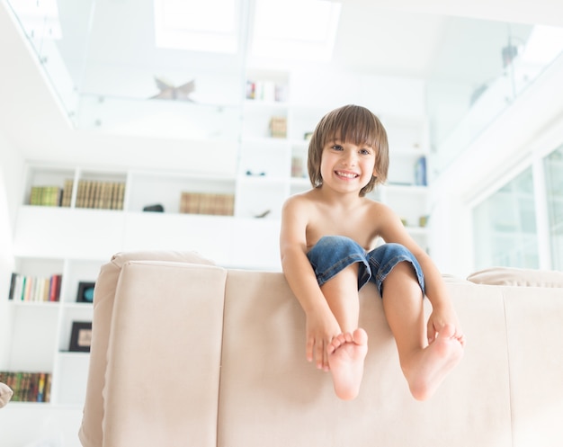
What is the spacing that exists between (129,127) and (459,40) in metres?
2.95

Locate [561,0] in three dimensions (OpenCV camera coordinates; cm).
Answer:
(132, -105, 245)

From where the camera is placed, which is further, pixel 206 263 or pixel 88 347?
pixel 88 347

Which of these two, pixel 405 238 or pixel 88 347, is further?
pixel 88 347

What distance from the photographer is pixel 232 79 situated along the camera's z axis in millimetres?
4520

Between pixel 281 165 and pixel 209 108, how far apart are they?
1151 mm

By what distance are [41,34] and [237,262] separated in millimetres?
2349

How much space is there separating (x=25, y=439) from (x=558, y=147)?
12.3 feet

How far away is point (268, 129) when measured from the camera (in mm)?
5219

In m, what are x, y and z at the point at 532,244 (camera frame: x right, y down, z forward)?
(1.81, 0.15, 3.74)

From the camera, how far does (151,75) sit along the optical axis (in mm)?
4273

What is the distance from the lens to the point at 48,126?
4.04 m

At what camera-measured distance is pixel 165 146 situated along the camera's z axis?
432 cm

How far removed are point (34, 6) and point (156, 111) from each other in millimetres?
1216

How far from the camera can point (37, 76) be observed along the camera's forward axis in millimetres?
3346

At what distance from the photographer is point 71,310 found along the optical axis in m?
4.61

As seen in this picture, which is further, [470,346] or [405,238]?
[405,238]

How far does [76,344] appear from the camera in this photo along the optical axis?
4.48 metres

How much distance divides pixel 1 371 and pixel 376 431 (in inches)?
169

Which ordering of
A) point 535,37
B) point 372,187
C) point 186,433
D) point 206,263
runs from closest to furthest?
point 186,433, point 206,263, point 372,187, point 535,37

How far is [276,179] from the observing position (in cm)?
488

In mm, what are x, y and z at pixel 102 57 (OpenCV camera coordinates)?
(-1448, -1349, 4203)

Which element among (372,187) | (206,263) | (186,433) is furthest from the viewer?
(372,187)
